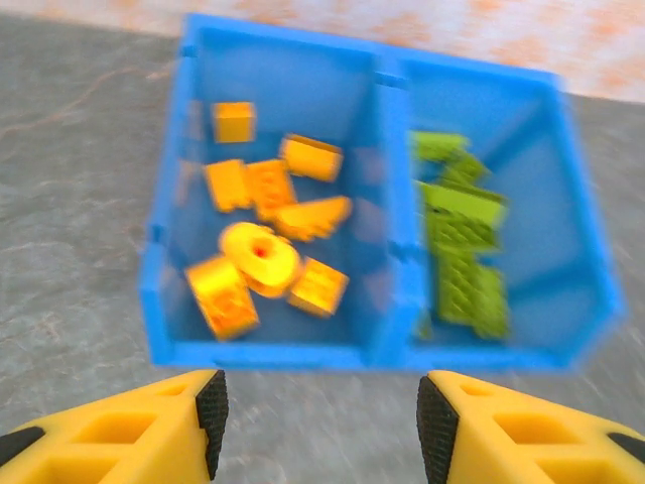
From the image, estimate how long the orange lego @ x=218, y=286 really is. (in millimeters)
58 millimetres.
How broad is the orange lego @ x=218, y=286 (millimeters)?
33 millimetres.
Please tell me whether the orange-yellow lego @ x=312, y=158 or the orange lego @ x=218, y=286 is farther from the camera.
The orange-yellow lego.
Length of the straight line joining the orange lego @ x=218, y=286 and the container @ x=353, y=95 (millimeters)?
198 millimetres.
Looking at the container @ x=353, y=95, how wide is it (millimeters)?
304 millimetres.
